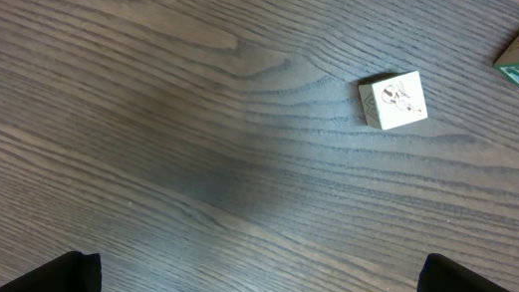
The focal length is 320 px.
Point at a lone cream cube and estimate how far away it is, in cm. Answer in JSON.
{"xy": [392, 101], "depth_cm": 20.3}
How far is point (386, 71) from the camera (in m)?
0.229
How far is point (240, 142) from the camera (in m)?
0.241
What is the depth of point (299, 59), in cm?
22.9
